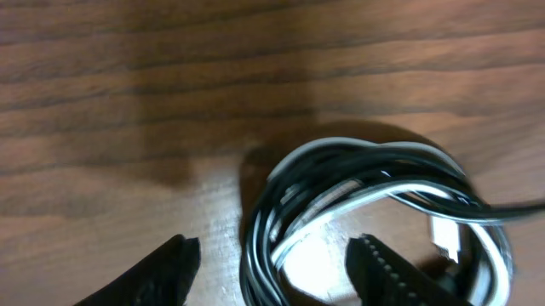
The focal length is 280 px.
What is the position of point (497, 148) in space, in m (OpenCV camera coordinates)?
(0.102, -0.002, 0.125)

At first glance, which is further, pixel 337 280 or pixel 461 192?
pixel 337 280

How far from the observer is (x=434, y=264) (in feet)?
0.458

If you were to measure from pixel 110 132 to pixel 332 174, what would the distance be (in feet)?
0.289

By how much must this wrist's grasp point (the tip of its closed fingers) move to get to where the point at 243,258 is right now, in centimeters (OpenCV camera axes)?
(-1.2, 1.0, 1.8)

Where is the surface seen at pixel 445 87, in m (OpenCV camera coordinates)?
(0.072, -0.028, 0.115)

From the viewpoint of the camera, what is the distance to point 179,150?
0.111 m

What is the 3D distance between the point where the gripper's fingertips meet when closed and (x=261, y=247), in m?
0.017

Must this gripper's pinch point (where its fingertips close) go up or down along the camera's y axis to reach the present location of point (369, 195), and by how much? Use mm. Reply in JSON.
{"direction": "up", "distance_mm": 17}

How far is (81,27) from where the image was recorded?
9.6 centimetres

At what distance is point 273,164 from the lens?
0.117 meters

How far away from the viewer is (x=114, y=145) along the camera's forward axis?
0.355 feet

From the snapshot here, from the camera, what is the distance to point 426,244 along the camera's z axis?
0.136 m

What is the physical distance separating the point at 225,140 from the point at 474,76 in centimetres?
10.8

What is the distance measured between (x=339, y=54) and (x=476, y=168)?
0.085m

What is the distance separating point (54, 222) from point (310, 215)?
0.349 ft

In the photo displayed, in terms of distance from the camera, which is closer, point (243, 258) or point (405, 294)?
point (405, 294)

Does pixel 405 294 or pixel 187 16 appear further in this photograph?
pixel 187 16

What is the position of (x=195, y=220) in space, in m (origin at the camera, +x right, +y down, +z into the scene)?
(-0.034, 0.029, 0.120)

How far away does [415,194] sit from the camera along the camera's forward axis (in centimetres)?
11.2

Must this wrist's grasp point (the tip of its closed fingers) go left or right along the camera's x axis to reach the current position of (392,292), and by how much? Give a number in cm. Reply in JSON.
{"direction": "right", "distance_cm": 3.2}

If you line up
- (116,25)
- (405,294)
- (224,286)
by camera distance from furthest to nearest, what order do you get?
1. (224,286)
2. (116,25)
3. (405,294)

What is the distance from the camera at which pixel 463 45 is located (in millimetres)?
111

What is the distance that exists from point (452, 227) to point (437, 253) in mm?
17

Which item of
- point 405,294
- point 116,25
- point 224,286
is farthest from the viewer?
point 224,286

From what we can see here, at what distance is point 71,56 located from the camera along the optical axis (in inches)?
3.87
